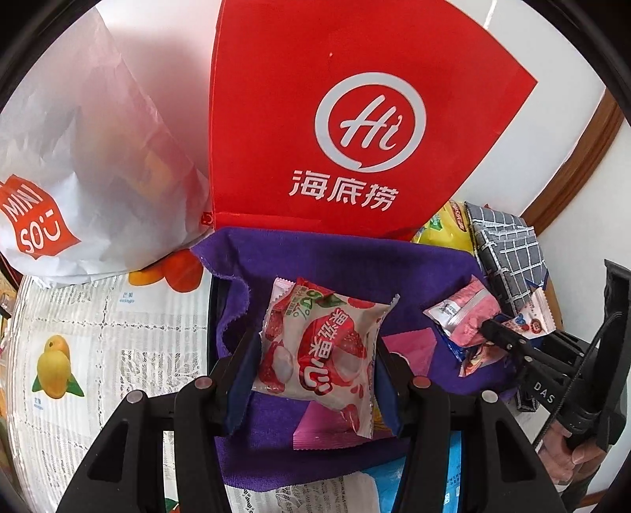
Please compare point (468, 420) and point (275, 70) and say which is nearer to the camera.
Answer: point (468, 420)
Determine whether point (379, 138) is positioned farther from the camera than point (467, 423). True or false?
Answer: true
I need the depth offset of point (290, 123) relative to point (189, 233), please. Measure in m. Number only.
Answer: -0.078
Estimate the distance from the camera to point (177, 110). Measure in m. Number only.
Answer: 0.178
